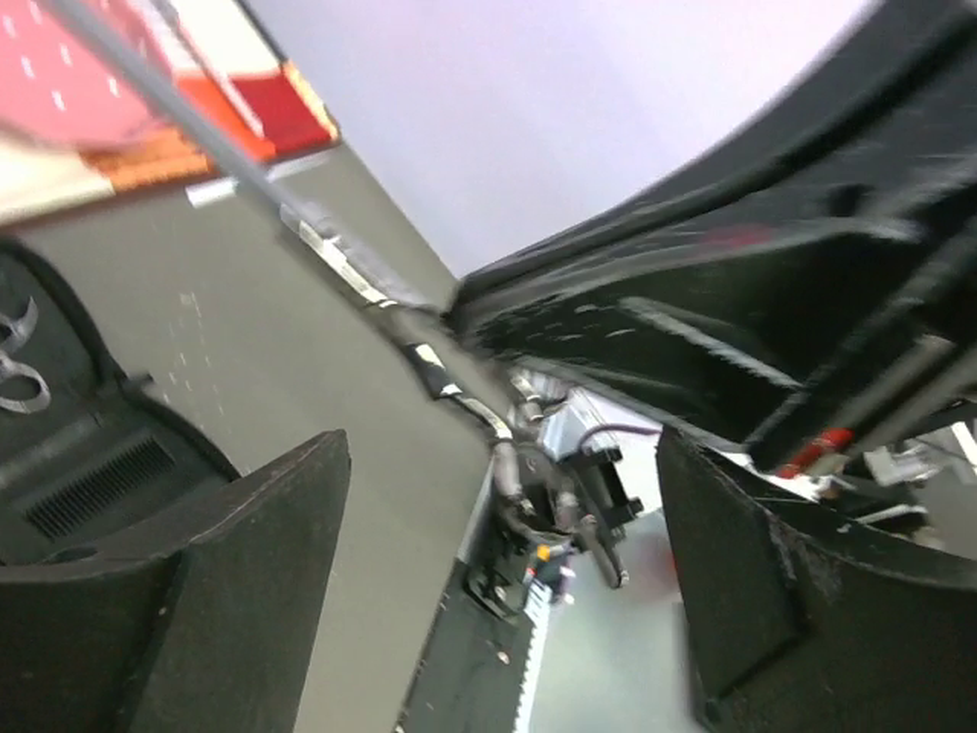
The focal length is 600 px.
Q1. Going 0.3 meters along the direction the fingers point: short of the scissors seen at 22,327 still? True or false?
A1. False.

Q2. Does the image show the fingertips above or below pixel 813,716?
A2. Above.

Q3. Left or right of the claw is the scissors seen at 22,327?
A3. left

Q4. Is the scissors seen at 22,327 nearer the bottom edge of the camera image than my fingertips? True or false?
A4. False.

